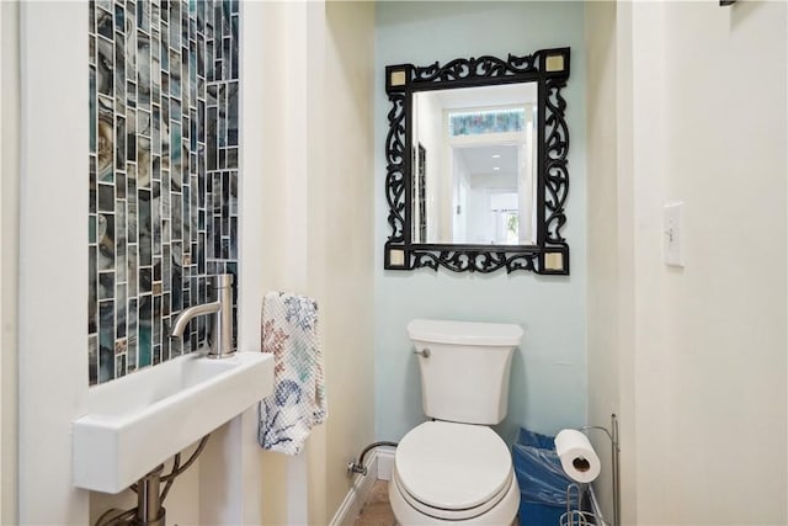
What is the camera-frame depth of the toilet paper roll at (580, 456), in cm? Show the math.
Opposite edges: (561, 430), (590, 483)
Actual size across the view ≈ 17.4 cm
Size in pixels = √((590 - 561)² + (483 - 430)²) = 60 px
Focal length ≈ 410 px
Depth = focal length · actual size / size in pixels = 410 · 17.4 / 60 = 118.9 cm
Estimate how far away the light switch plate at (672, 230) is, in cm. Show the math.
Opposite edges: (673, 202), (674, 266)
Actual size across the view ≈ 14.0 cm
Size in pixels = √((674 - 673)² + (266 - 202)²) = 64 px
Depth = focal length · actual size / size in pixels = 410 · 14.0 / 64 = 89.7 cm
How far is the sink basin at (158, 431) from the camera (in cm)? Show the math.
Opposite edges: (72, 483), (270, 353)
Actual size across the view ≈ 40.6 cm
Size in pixels = √((270 - 72)² + (483 - 353)²) = 237 px
Depth = focal length · actual size / size in pixels = 410 · 40.6 / 237 = 70.2 cm
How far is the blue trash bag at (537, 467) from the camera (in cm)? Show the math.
Opposite edges: (530, 430), (549, 505)
Actual size across the view ≈ 28.2 cm
Size in pixels = √((549 - 530)² + (505 - 430)²) = 77 px
Depth = focal length · actual size / size in pixels = 410 · 28.2 / 77 = 150.2 cm
